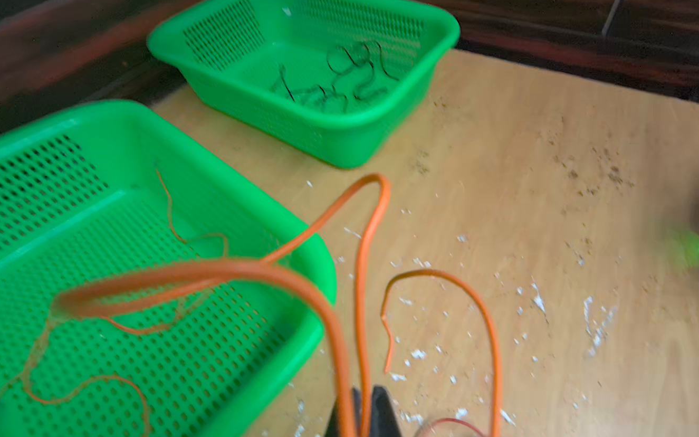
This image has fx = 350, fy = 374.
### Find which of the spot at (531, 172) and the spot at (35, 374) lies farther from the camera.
The spot at (531, 172).

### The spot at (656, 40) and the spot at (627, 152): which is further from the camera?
The spot at (656, 40).

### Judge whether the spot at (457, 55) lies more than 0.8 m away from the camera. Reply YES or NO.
NO.

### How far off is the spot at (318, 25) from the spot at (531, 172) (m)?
~0.393 m.

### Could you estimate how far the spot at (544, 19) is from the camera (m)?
~0.525 m.

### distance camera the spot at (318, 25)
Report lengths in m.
~0.569 m.

